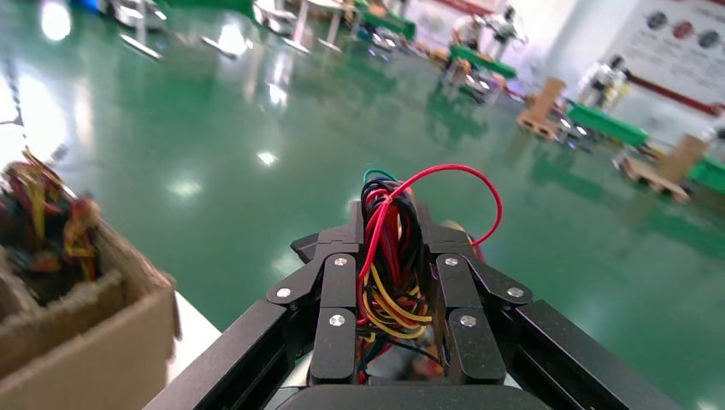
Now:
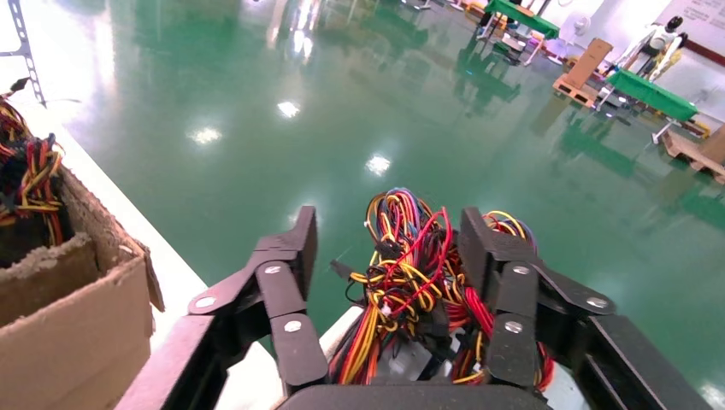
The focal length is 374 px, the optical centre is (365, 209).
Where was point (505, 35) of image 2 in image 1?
[469, 78]
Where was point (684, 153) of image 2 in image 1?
[643, 176]
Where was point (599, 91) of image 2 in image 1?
[560, 124]
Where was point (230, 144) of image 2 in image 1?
[212, 195]
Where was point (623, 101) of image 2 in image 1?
[583, 132]
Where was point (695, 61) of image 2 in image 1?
[641, 94]
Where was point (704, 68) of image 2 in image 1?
[650, 99]
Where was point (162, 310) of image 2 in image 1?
[180, 338]
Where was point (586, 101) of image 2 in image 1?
[548, 134]
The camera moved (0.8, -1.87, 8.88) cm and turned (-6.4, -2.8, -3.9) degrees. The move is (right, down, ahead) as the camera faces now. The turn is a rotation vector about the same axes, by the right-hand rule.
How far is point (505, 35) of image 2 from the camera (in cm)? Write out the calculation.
Match in image 1: (469, 78)
Lens distortion: small
Without the rotation = (469, 78) rotated by (6.4, 2.8, 3.9) degrees = (505, 35)
Shift in x = 505 - 505 = 0 px, too small to triangulate
Depth: about 762.1 cm
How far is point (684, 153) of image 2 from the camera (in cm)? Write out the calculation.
Match in image 1: (643, 176)
Lens distortion: small
Without the rotation = (643, 176) rotated by (6.4, 2.8, 3.9) degrees = (680, 152)
Shift in x = 680 - 684 = -4 px, too small to triangulate
Depth: about 538.1 cm
